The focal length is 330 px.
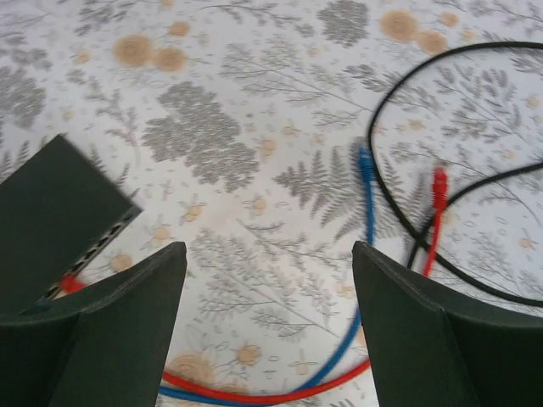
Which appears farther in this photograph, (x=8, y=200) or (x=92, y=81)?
(x=92, y=81)

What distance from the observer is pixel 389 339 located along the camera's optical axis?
0.101 m

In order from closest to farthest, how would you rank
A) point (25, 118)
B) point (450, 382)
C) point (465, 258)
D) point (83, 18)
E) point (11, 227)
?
1. point (450, 382)
2. point (11, 227)
3. point (465, 258)
4. point (25, 118)
5. point (83, 18)

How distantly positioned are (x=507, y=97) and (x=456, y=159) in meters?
0.095

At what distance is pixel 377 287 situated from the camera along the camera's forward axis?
11.3cm

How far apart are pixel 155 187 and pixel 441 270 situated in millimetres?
277

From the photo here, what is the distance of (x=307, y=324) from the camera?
11.50 inches

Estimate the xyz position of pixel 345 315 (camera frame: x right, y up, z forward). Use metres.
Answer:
(0.065, -0.095, 0.294)

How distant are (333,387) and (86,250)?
0.239 meters

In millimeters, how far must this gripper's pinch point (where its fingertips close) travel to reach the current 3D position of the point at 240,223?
163

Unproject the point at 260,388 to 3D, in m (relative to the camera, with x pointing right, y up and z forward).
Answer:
(-0.010, -0.153, 0.280)

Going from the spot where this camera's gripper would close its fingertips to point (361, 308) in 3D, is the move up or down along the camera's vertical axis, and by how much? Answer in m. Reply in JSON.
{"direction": "down", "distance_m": 0.021}

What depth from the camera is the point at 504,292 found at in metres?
0.296

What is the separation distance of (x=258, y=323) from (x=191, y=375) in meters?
0.071

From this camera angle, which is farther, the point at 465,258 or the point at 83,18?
the point at 83,18

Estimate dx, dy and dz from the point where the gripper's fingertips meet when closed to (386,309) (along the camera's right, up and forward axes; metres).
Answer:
(0.037, -0.013, -0.045)

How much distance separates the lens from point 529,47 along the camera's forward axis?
0.353 m

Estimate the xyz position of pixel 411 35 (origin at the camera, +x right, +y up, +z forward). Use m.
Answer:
(0.153, 0.188, 0.360)

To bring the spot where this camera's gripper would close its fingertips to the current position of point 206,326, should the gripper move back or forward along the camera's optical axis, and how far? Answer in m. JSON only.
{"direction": "forward", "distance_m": 0.141}

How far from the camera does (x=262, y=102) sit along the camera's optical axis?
0.338m

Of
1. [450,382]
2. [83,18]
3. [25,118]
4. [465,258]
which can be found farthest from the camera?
[83,18]

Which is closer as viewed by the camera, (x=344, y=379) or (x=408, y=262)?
(x=344, y=379)

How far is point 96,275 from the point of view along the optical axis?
11.70 inches

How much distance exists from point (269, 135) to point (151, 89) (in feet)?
0.428

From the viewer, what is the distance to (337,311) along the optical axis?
0.295 meters

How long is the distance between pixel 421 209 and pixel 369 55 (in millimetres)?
172

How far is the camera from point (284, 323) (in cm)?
29.2
